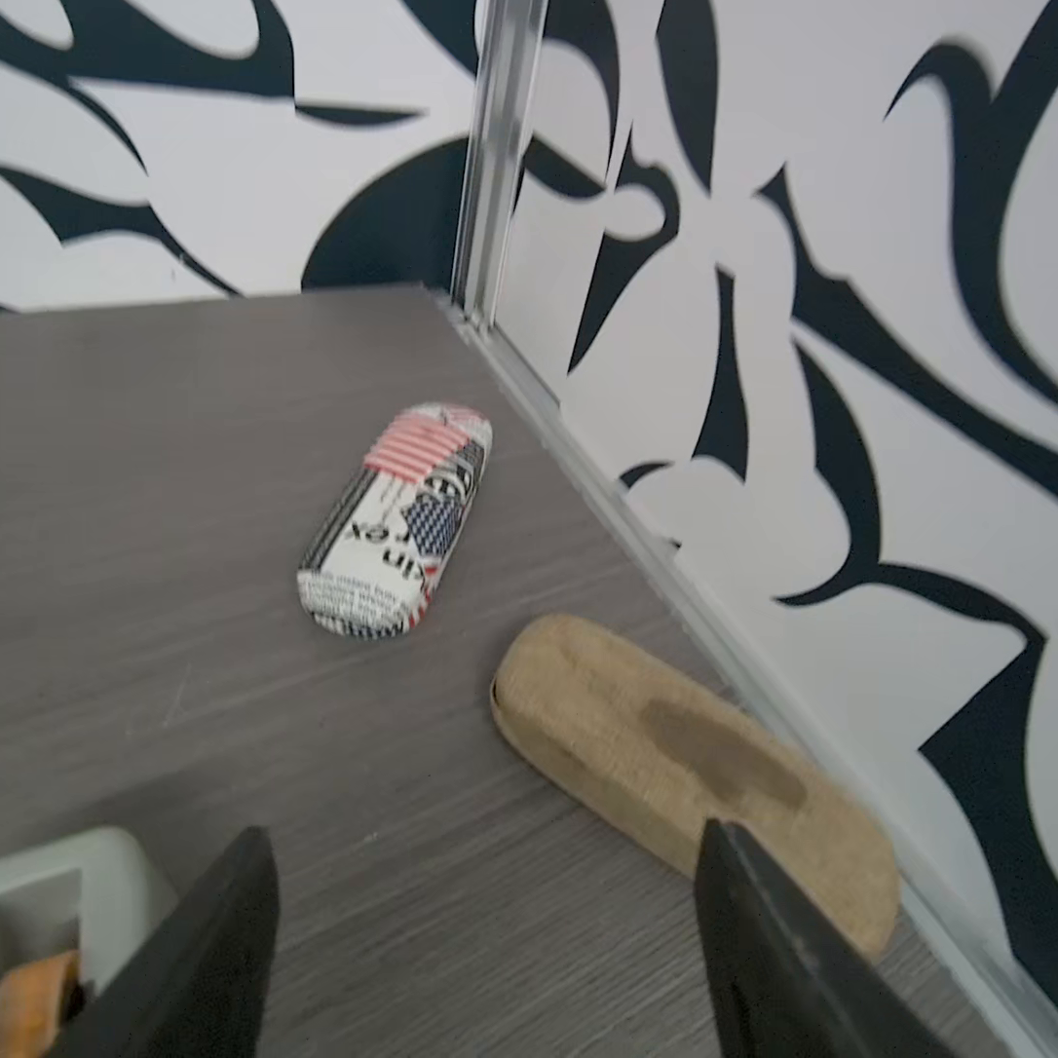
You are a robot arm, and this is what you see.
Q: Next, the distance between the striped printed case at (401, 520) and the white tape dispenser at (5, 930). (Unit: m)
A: roughly 0.185 m
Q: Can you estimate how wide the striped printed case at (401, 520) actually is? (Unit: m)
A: Close to 0.060 m.
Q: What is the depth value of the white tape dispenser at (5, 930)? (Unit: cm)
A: 17.0 cm, roughly.
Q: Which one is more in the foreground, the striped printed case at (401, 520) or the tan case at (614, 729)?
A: The tan case is closer.
